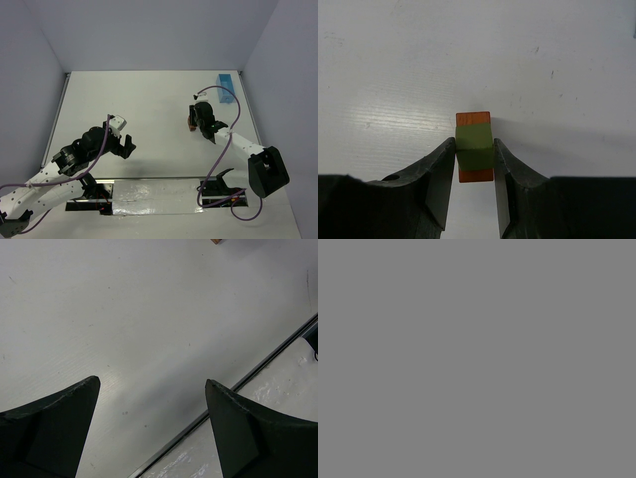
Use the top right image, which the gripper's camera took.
Euclidean distance to the orange block at pixel (473, 118) from fingertips (cm): 2.4
the green block at pixel (474, 138) fingertip range (cm): 0.4
